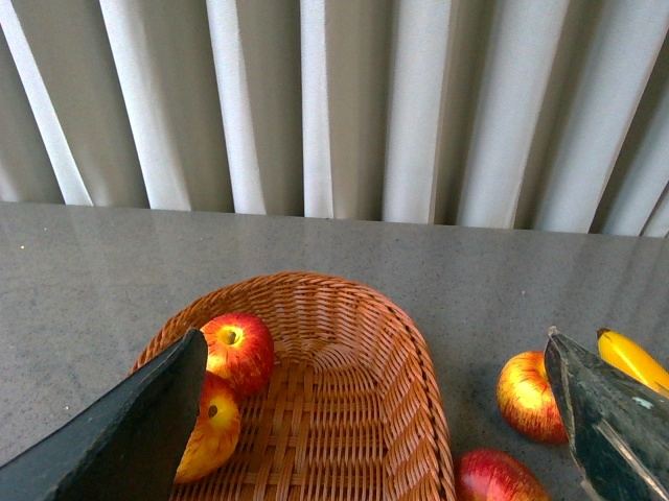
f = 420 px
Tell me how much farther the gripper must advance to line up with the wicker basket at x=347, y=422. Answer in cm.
15.1 cm
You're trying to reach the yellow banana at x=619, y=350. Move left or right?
Right
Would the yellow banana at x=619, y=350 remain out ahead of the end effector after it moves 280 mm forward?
No
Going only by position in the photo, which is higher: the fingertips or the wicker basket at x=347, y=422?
The fingertips
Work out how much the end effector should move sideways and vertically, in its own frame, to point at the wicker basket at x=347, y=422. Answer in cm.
Right: 0.3 cm; down: 22.1 cm
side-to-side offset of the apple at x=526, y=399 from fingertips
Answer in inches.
Right: 5.6 in
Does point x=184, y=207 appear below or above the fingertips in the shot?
Above
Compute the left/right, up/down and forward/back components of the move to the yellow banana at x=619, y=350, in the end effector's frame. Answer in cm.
Right: 26.5 cm; down: 20.6 cm; forward: 21.9 cm
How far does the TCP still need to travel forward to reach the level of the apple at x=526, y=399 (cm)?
14.8 cm
